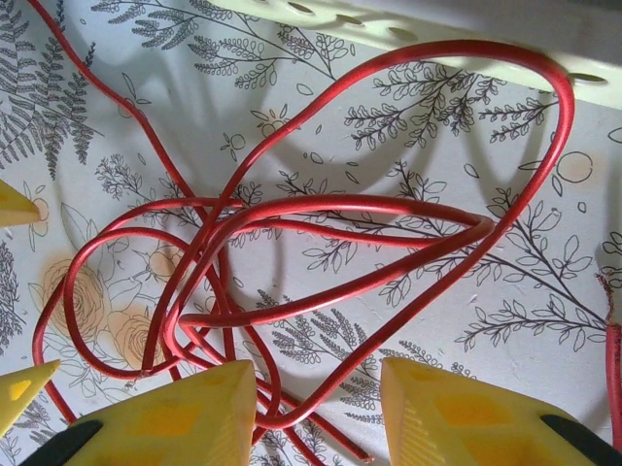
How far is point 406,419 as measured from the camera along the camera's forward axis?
70 millimetres

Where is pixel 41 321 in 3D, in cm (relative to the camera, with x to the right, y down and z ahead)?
(-12.4, 4.0, 17.0)

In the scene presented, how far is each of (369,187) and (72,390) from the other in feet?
0.556

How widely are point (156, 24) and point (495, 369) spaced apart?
172 millimetres

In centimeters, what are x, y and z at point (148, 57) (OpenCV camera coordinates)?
(-6.4, -6.8, 14.6)

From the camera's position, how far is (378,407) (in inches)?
5.27

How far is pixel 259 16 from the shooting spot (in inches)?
5.07

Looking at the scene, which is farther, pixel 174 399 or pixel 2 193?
pixel 2 193

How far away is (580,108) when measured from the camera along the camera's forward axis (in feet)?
0.349

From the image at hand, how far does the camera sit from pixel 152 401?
2.78 inches

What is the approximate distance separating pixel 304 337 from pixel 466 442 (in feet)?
0.286

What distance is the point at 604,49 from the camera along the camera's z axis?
0.071m

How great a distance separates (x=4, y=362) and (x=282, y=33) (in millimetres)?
208

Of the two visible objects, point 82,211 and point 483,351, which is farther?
point 82,211

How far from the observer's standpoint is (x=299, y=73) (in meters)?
0.129

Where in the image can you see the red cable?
[321,209]

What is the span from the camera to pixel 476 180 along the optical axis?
0.116 m

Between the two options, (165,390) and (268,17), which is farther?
(268,17)
